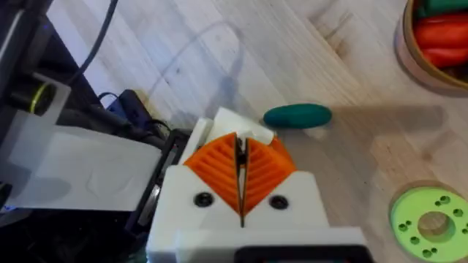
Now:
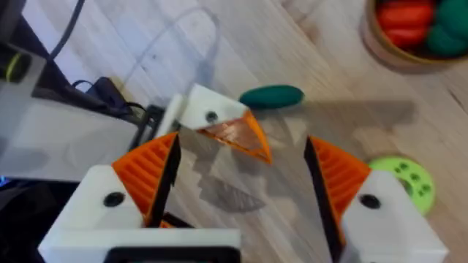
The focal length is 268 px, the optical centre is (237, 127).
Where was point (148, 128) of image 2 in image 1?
[172, 154]
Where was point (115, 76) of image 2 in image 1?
[140, 89]
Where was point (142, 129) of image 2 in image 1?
[166, 155]
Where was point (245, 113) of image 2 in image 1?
[271, 140]
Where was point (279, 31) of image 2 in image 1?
[306, 47]
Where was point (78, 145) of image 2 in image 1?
[100, 171]
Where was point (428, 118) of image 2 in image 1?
out of view
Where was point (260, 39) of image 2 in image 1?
[286, 54]
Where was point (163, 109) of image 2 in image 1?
[185, 134]
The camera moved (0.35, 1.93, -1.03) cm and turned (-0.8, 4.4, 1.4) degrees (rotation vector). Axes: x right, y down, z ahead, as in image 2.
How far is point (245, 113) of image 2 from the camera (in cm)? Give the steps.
In image 1: (271, 140)
Lens distortion: small
With the camera's turn undone = (271, 140) rotated by (0.8, -4.4, -1.4) degrees = (250, 136)
Shift in y = 136 - 113 = 23 px
Pixels from centre = 136 - 127 = 9 px
Depth = (focal length * move down - pixels from centre * move ahead) / shift = (268 * 1.93 - 9 * (-1.03)) / 23 = (517.24 - (-9.27)) / 23 = 526.51 / 23 = 22.9 cm
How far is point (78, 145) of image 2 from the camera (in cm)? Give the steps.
In image 1: (100, 171)
Lens distortion: small
With the camera's turn undone = (100, 171) rotated by (0.8, -4.4, -1.4) degrees = (74, 173)
Shift in y = 173 - 145 = 28 px
Pixels from centre = 173 - 127 = 46 px
Depth = (focal length * move down - pixels from centre * move ahead) / shift = (268 * 1.93 - 46 * (-1.03)) / 28 = (517.24 - (-47.38)) / 28 = 564.62 / 28 = 20.2 cm
